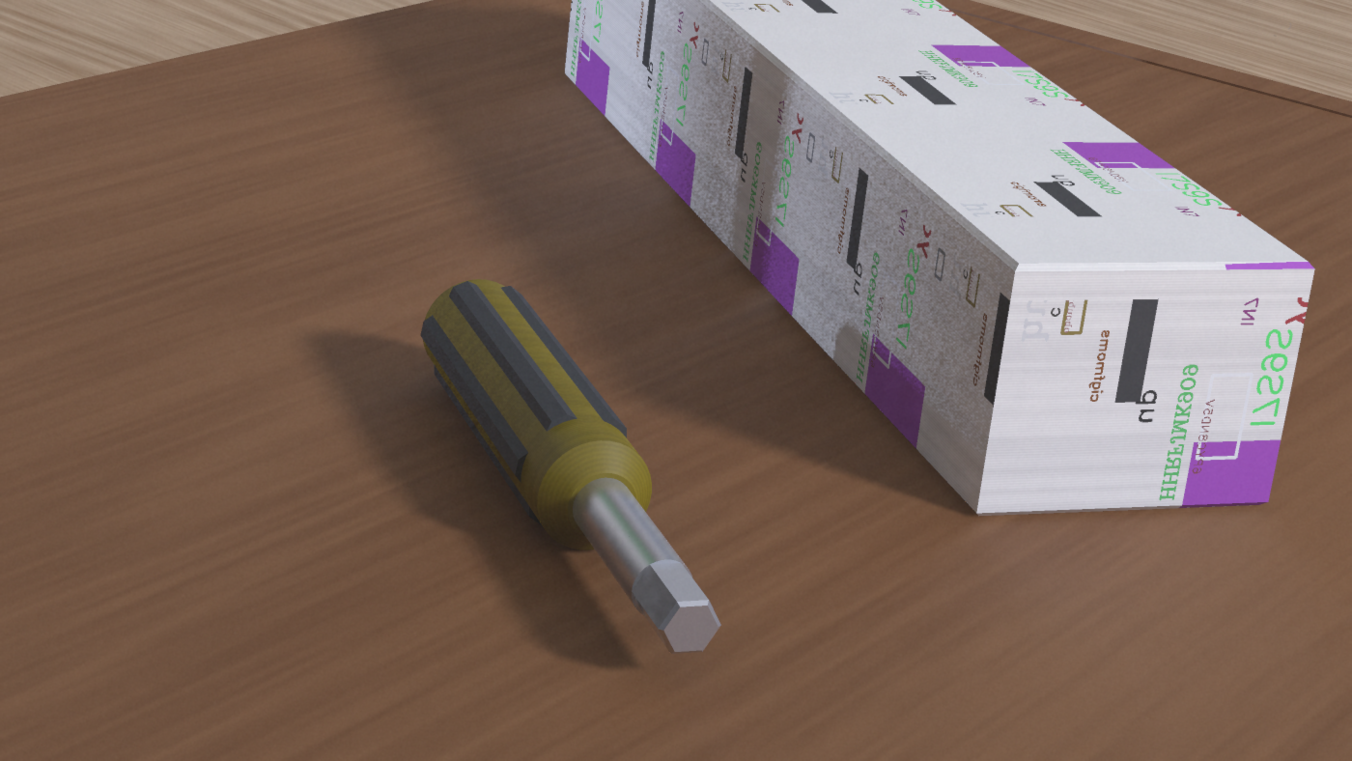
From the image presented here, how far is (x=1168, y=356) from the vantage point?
0.383 meters

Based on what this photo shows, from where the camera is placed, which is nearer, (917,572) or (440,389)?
(917,572)

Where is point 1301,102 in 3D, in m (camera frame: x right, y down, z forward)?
(0.129, -0.057, 0.597)

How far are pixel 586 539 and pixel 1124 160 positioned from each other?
0.111m

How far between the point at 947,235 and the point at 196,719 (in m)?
0.131

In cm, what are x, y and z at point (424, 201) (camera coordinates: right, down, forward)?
(-4.2, -3.0, 48.0)

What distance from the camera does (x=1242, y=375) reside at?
1.271ft

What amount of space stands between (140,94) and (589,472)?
196 millimetres

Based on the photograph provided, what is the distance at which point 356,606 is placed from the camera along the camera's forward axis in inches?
13.39

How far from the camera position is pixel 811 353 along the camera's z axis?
43.3 centimetres

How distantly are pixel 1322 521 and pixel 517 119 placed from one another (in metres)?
0.190

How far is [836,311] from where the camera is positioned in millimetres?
428

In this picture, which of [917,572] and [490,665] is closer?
[490,665]

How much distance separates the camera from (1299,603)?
369mm

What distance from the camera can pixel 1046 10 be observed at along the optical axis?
5.174ft

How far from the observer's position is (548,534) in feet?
1.196

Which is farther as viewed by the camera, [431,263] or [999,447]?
[431,263]
